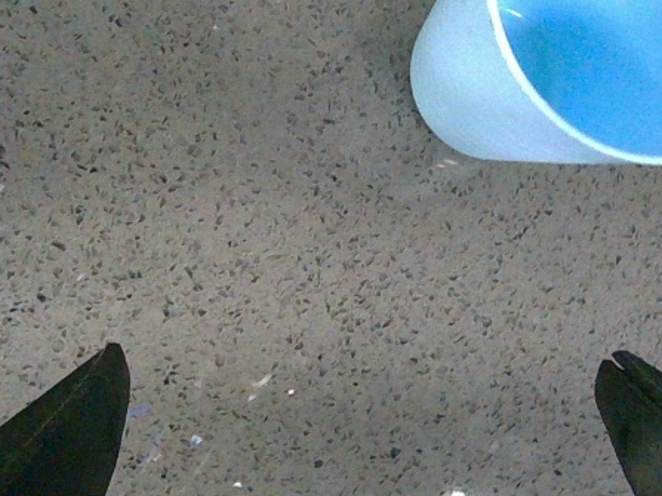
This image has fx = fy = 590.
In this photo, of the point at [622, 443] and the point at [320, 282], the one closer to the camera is the point at [622, 443].
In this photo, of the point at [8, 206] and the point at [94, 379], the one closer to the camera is the point at [94, 379].
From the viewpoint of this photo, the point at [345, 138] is 20 cm away.
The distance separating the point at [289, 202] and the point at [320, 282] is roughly 3 cm.
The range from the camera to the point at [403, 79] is 20 cm.
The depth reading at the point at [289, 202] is 19 cm.
